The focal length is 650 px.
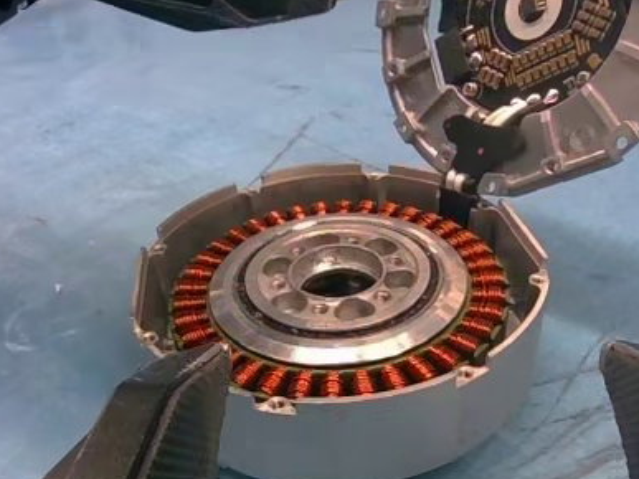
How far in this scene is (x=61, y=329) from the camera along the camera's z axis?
0.611 feet

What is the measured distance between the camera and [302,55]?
1.205 ft

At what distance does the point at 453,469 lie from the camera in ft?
0.452

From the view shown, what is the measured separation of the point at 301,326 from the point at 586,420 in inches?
2.76

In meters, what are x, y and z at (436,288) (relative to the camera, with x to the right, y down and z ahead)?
(0.026, 0.011, 0.145)

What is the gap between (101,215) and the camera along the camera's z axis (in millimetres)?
239

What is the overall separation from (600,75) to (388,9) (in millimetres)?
65

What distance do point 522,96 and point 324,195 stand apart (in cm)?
5.9

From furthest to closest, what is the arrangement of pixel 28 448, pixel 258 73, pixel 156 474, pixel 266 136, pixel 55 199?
1. pixel 258 73
2. pixel 266 136
3. pixel 55 199
4. pixel 28 448
5. pixel 156 474

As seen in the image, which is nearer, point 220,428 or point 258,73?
point 220,428

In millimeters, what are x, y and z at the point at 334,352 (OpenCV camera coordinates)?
(3, 23, 130)

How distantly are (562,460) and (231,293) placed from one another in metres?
0.082

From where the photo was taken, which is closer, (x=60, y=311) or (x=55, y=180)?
(x=60, y=311)

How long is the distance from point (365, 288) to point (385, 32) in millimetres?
80

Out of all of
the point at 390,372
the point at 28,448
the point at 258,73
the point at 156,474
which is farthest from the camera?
the point at 258,73

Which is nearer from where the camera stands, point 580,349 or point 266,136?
point 580,349

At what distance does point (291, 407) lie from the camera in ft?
0.375

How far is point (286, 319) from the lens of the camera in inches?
5.46

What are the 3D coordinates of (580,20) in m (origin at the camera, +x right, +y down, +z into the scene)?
(0.061, -0.051, 0.154)

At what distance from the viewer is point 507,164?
16.4 cm

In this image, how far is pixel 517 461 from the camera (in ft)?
0.453

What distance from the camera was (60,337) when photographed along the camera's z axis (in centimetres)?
18.3

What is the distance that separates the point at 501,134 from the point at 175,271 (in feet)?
0.286
